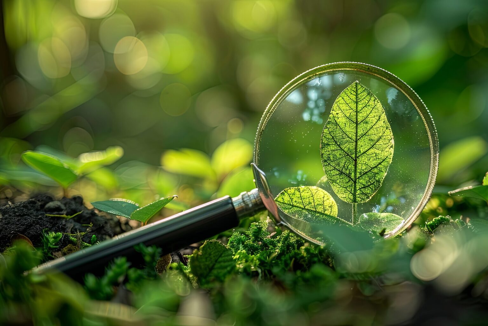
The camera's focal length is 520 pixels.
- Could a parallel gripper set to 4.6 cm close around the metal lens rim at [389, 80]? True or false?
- false
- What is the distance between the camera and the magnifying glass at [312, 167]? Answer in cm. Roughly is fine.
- roughly 23 cm
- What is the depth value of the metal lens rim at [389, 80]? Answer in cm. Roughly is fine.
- roughly 22 cm
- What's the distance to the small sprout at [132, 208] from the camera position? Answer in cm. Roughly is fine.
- roughly 22 cm
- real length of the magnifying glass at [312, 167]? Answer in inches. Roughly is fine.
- roughly 7 in
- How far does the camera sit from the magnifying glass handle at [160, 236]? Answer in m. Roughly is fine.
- roughly 0.20 m
